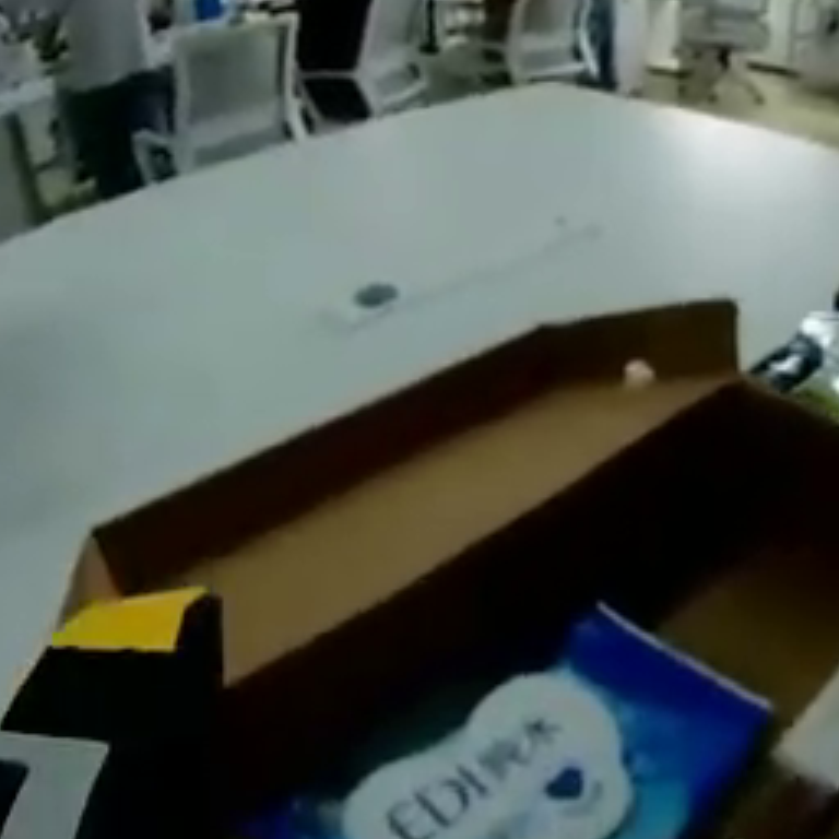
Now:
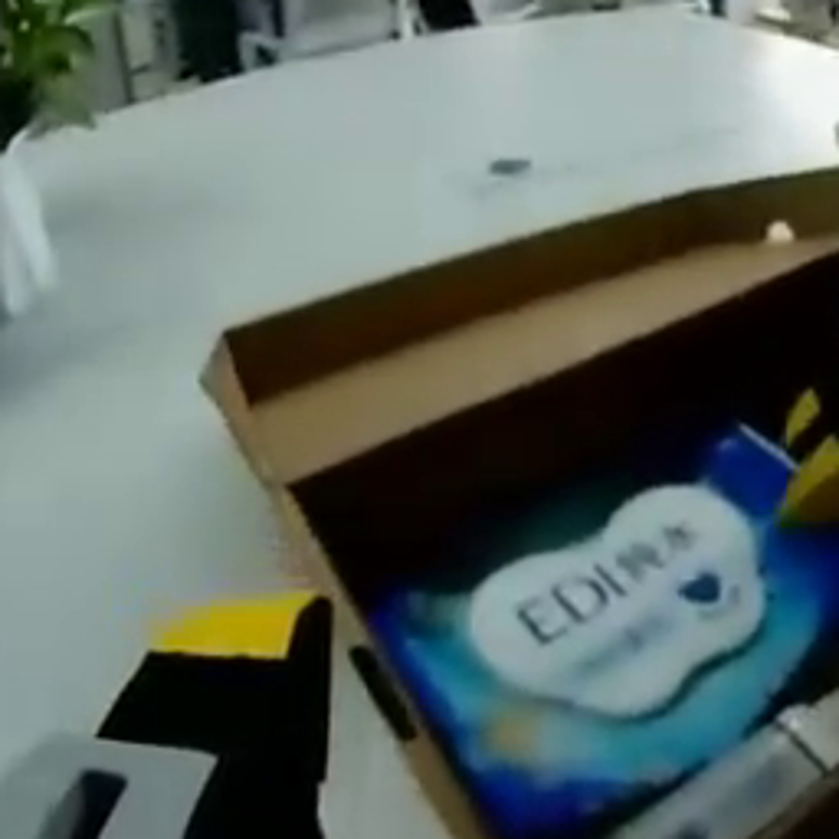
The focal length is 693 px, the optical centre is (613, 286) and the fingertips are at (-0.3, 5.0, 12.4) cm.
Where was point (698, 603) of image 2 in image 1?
[561, 800]
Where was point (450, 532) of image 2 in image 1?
[318, 743]
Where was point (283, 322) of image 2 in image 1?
[147, 516]
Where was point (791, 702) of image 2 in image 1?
out of view
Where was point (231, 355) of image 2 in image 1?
[101, 555]
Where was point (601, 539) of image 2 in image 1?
[463, 737]
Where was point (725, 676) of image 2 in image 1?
out of view
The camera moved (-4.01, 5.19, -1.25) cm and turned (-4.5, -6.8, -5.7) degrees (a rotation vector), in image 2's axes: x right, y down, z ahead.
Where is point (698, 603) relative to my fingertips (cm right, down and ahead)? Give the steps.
Same point in image 1: (561, 800)
Lens distortion: too large to triangulate
Depth ≈ 22.1 cm
Right of the camera ≈ 2.9 cm
Down from the camera ≈ 11.0 cm
From the fingertips = (right, down, depth) - fingertips = (2.9, 11.0, 22.1) - (-0.3, 5.0, 12.4) = (3.2, 6.0, 9.7) cm
Between the fingers? no
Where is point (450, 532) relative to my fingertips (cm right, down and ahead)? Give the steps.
Same point in image 1: (318, 743)
Lens distortion: too large to triangulate
Depth ≈ 23.0 cm
Right of the camera ≈ -5.8 cm
Down from the camera ≈ 8.7 cm
From the fingertips = (right, down, depth) - fingertips = (-5.8, 8.7, 23.0) - (-0.3, 5.0, 12.4) = (-5.5, 3.7, 10.6) cm
Between the fingers? no
